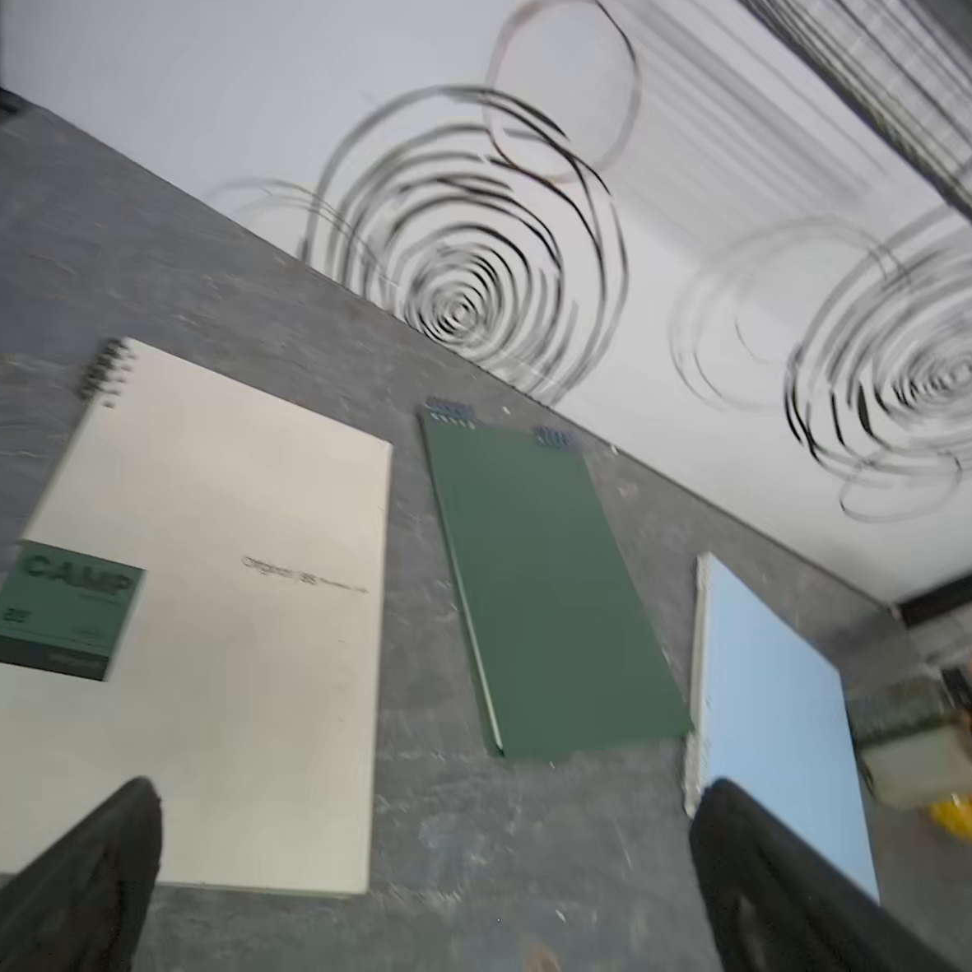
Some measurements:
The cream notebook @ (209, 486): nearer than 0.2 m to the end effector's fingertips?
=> Nope
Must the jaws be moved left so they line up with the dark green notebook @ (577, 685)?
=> Nope
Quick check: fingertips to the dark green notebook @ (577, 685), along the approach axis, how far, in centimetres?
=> 22 cm
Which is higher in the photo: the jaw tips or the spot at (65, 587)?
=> The spot at (65, 587)
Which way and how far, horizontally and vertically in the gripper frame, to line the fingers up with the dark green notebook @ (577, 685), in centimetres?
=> 10 cm right, 21 cm down
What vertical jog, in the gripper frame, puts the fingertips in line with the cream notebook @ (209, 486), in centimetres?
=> 6 cm down
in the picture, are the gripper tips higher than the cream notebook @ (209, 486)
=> Nope
